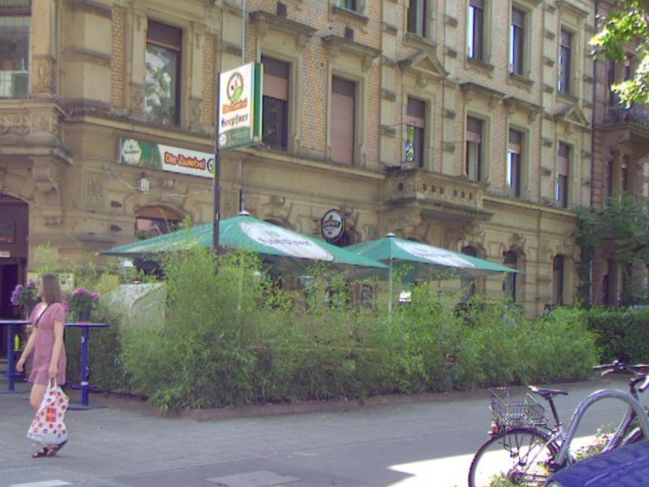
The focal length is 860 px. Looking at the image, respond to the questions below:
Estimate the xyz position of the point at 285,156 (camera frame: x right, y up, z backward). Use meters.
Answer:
(-0.96, 1.97, -20.75)

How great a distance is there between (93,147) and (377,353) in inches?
282

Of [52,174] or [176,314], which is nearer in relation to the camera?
[176,314]

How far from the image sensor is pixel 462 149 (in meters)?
26.7

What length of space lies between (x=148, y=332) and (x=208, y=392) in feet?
4.60

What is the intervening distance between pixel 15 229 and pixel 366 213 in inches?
380

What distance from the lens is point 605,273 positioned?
31690mm

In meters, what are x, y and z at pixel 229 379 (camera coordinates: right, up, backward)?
(-1.30, -1.79, -11.70)

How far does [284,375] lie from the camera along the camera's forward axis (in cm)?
1213

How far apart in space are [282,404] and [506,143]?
18112 millimetres

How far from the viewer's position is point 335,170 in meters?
22.3

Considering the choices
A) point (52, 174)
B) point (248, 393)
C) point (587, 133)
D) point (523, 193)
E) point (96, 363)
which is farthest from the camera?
point (587, 133)

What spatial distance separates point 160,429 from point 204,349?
5.64 ft

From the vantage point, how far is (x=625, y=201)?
99.4 feet

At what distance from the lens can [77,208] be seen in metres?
16.5

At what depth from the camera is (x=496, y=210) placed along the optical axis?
2532cm

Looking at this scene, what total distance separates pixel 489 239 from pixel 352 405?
15.2 meters

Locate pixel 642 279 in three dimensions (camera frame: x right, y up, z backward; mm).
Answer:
(10813, -1255, -31541)

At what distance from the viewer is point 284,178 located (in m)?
21.1

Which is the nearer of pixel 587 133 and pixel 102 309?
pixel 102 309

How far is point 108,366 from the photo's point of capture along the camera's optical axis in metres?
12.9

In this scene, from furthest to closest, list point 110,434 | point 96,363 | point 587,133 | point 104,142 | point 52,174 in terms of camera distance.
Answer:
point 587,133, point 104,142, point 52,174, point 96,363, point 110,434

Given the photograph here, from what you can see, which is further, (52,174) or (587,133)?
(587,133)
